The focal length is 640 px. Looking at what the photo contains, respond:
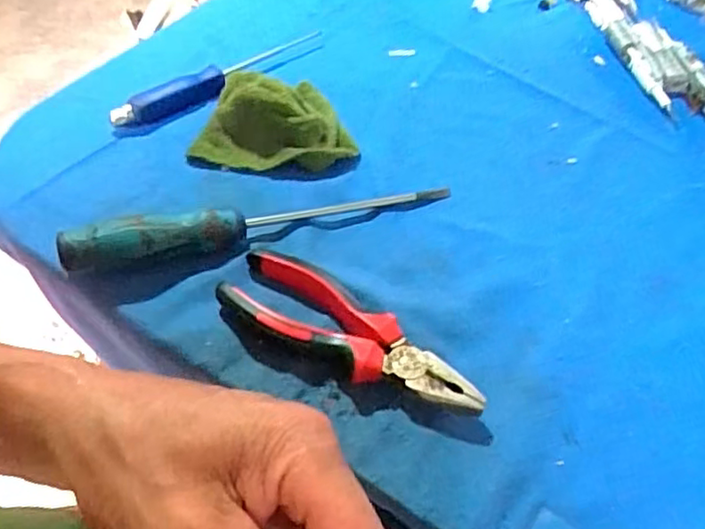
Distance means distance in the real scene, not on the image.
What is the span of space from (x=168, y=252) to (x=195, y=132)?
4.76 inches

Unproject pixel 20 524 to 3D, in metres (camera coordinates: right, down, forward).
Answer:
(-0.209, 0.163, 0.405)

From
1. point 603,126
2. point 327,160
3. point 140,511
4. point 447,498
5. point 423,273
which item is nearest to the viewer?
point 140,511

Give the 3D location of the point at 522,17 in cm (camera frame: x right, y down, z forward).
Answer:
(16.0, -23.3, 60.8)

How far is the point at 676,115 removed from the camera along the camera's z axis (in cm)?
52.7

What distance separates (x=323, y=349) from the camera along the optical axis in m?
0.365

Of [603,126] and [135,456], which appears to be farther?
[603,126]

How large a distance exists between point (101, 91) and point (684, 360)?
0.444 meters

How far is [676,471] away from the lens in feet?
1.126

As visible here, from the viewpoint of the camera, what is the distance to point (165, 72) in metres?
0.493

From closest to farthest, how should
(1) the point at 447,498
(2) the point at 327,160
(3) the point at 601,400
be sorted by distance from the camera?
1. (1) the point at 447,498
2. (3) the point at 601,400
3. (2) the point at 327,160

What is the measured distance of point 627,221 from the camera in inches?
17.87

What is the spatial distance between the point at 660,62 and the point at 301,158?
330mm

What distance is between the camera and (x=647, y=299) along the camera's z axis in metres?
0.411

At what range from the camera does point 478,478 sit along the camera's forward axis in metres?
0.332

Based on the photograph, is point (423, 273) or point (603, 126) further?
point (603, 126)

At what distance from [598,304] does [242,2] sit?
40.6 centimetres

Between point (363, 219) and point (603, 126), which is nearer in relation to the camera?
point (363, 219)

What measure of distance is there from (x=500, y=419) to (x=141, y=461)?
0.210 m

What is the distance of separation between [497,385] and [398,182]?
6.54 inches

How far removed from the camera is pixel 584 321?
395 millimetres

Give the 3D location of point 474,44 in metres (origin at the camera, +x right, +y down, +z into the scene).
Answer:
(0.108, -0.194, 0.571)

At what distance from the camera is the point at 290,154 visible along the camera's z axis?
1.476 feet
